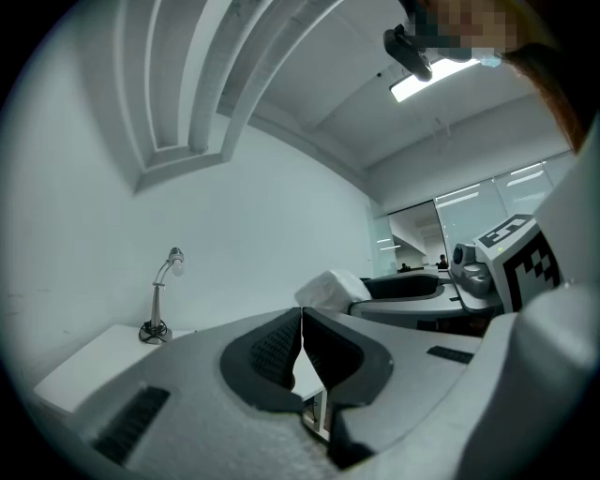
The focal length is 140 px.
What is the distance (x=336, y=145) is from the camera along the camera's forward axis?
216.9 cm

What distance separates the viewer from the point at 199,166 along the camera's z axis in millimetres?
759

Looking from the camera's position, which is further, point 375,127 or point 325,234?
point 375,127

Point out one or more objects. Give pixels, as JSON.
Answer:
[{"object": "ceiling panel", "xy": [427, 83]}]

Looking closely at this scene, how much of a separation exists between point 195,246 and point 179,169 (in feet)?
1.684

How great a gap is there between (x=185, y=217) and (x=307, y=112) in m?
2.059

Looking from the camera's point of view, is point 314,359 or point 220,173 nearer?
point 314,359

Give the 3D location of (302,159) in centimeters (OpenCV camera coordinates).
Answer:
(1.8, -84.1, 138.1)

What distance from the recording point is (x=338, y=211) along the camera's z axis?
61.24 inches

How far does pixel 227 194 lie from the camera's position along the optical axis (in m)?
0.850

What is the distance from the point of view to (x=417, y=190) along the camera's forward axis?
6.612ft

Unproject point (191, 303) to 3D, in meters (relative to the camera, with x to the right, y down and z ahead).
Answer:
(-0.580, 0.342, 0.608)

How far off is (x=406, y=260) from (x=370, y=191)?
157.42 inches

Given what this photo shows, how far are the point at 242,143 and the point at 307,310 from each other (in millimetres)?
1313

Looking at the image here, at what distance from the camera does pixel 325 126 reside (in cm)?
193.8

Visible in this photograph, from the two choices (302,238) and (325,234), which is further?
(325,234)

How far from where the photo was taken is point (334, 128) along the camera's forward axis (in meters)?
1.981

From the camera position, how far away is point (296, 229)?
1137 mm
